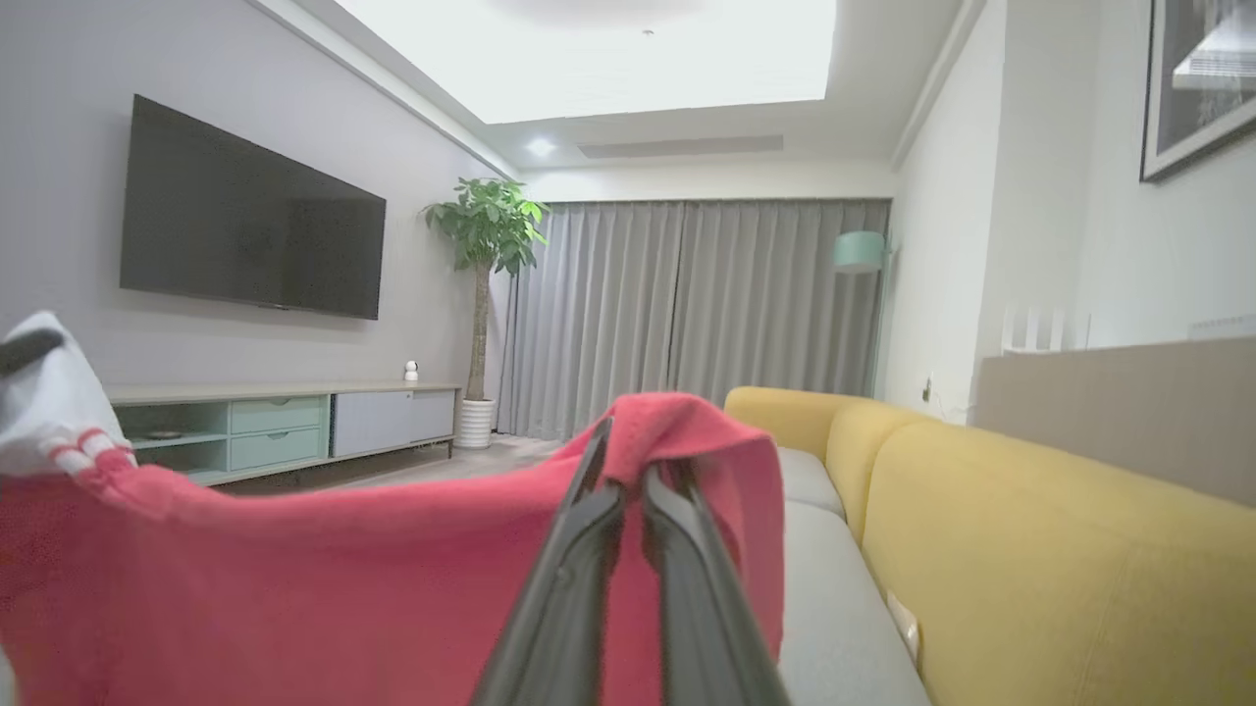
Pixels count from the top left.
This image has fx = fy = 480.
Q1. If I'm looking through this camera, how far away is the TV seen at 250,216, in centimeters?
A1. Around 208.6 cm.

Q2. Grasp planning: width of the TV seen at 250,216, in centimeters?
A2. Around 70.2 cm.

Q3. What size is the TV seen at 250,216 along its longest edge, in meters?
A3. Around 1.189 m.

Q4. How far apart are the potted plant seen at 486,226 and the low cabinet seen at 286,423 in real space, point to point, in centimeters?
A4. Around 183.9 cm.

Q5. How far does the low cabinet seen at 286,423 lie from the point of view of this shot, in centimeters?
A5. Around 210.9 cm.

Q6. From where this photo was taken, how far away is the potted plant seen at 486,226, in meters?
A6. Around 3.317 m.

